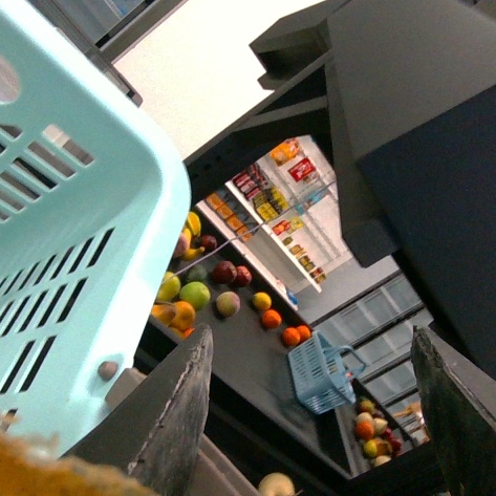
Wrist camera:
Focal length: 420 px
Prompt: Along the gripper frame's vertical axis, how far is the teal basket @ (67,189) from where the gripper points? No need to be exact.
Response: Down 0.03m.

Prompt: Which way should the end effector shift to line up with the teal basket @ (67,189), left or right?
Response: Left.

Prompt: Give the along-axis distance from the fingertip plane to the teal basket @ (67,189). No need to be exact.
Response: ~0.17m.

